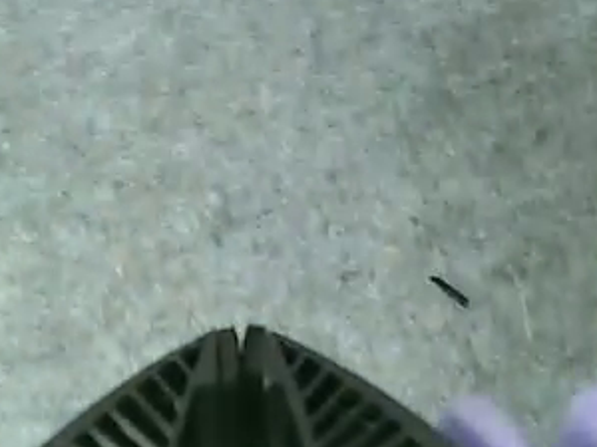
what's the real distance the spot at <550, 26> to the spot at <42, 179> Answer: 16.0 cm
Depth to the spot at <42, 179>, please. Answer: 27.9 cm
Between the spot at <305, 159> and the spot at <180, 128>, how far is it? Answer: 4.0 cm
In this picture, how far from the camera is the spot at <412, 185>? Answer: 26.9 cm
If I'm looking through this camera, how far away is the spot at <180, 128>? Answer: 27.5 cm
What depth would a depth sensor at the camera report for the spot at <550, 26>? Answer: 26.6 cm
